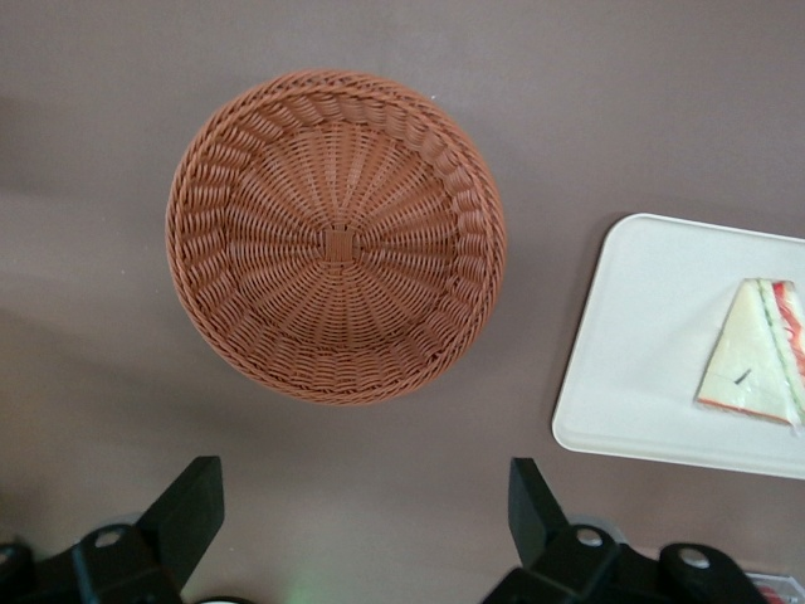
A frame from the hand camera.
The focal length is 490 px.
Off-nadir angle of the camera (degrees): 18
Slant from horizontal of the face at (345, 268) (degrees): 3
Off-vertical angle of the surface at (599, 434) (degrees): 87
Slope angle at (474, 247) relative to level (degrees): 63
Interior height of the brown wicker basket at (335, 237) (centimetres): 5
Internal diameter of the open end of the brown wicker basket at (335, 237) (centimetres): 27
